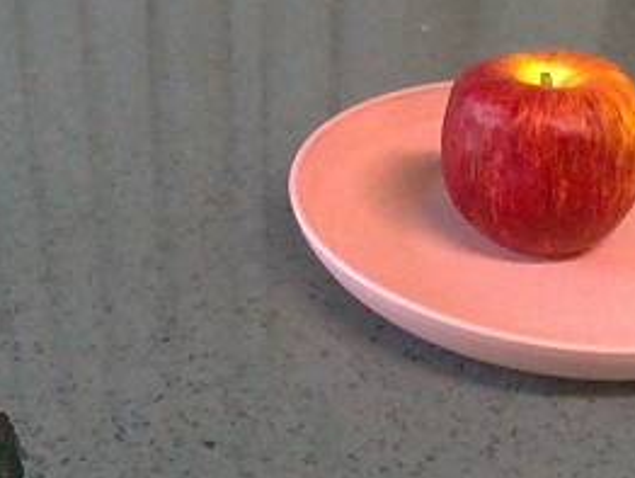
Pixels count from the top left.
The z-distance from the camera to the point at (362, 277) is 290 mm.
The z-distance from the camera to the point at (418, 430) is 274 mm.
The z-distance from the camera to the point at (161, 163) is 421 mm.
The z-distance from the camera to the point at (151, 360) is 301 mm.
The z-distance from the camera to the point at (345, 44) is 557 mm.
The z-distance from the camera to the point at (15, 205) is 388 mm.
